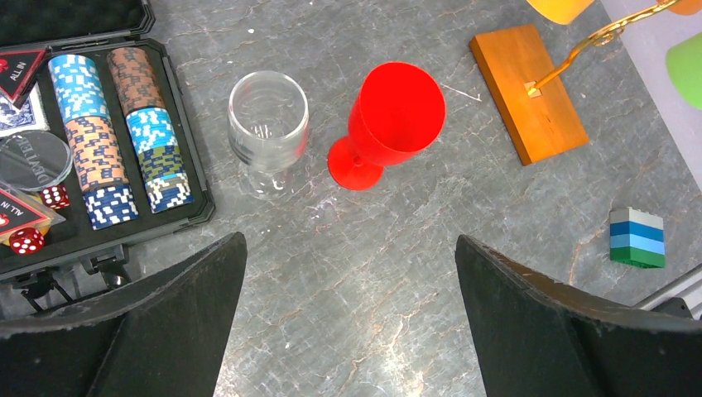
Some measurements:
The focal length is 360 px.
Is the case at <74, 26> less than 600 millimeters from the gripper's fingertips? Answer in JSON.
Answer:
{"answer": true}
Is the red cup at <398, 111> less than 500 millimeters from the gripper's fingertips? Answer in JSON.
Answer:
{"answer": true}
